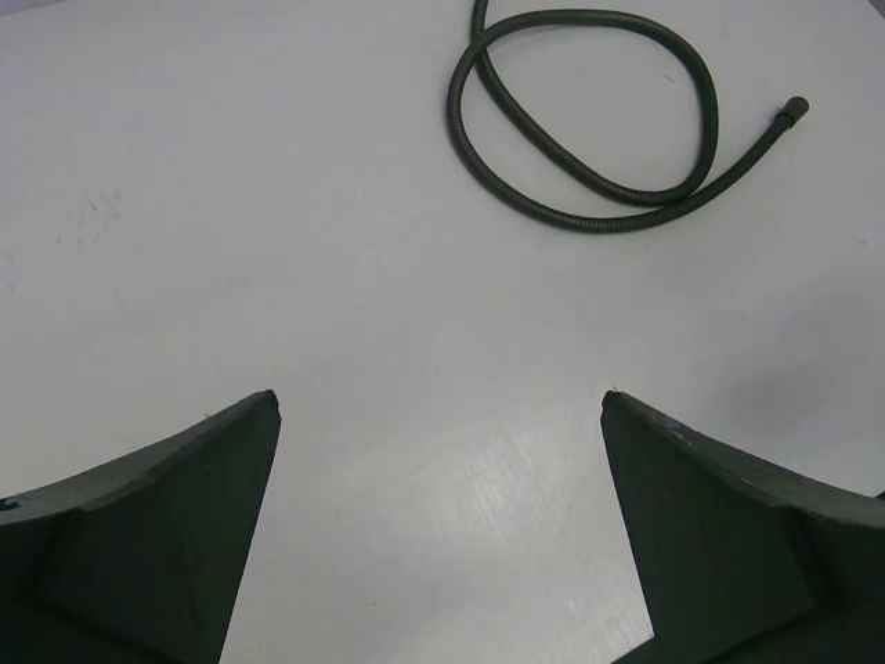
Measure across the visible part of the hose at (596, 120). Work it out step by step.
Real size ≈ 28.7 cm
Opposite edges: (452, 74), (748, 169)
Size in pixels = √((748 - 452)² + (169 - 74)²) = 311 px
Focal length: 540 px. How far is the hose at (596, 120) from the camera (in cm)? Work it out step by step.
Distance from the camera = focal length × real size / size in pixels = 540 × 28.7 / 311 = 49.8 cm
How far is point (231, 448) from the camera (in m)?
0.119
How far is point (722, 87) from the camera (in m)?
0.539
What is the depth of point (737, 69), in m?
0.550
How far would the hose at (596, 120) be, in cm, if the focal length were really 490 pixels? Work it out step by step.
Distance from the camera = focal length × real size / size in pixels = 490 × 28.7 / 311 = 45.2 cm
